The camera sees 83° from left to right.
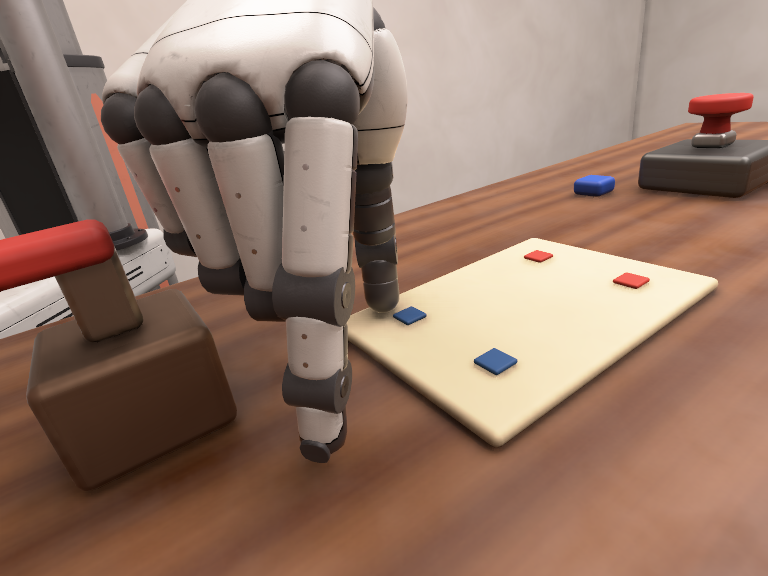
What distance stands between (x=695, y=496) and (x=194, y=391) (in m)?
0.199

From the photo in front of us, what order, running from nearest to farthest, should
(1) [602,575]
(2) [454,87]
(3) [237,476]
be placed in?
1. (1) [602,575]
2. (3) [237,476]
3. (2) [454,87]

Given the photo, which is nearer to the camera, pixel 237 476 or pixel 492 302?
pixel 237 476

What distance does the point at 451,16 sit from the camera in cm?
216.3

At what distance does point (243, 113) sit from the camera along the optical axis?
0.447ft

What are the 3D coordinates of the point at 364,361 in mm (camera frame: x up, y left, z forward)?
(-42, 11, 250)

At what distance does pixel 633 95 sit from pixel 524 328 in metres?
3.762

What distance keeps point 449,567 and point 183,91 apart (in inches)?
6.87

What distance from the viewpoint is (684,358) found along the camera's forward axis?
0.709 ft

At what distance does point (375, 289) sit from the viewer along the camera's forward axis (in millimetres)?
269

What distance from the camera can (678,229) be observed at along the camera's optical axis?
0.369 meters

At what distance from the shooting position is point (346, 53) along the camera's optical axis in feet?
0.458

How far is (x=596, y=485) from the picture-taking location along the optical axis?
0.158 m

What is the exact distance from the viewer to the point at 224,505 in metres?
0.171

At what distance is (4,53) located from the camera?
1.873 feet

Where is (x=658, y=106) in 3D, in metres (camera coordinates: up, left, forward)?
(1.310, -1.982, 3.156)

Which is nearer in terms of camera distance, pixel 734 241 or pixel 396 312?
pixel 396 312

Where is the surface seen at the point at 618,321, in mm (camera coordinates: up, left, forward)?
(-18, -128, 239)

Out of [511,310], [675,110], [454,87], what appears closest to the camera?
[511,310]

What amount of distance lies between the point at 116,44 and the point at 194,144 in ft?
5.647

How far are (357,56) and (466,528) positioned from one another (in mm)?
163

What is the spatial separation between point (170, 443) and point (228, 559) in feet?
0.220

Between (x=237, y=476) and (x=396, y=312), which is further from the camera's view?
(x=396, y=312)
